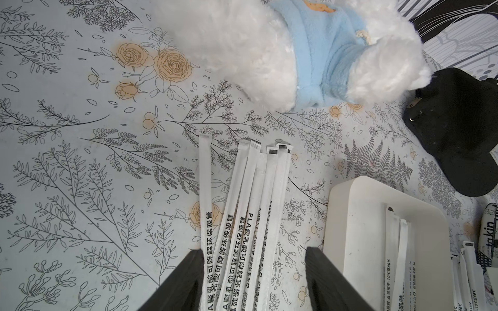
the storage box at (x=360, y=198) forward distance from tips along the gripper's pointing direction (centimeters): 13.8
fingertip-to-storage box at (x=360, y=198) lateral offset (centimeters; use signs: + is left): -15.6
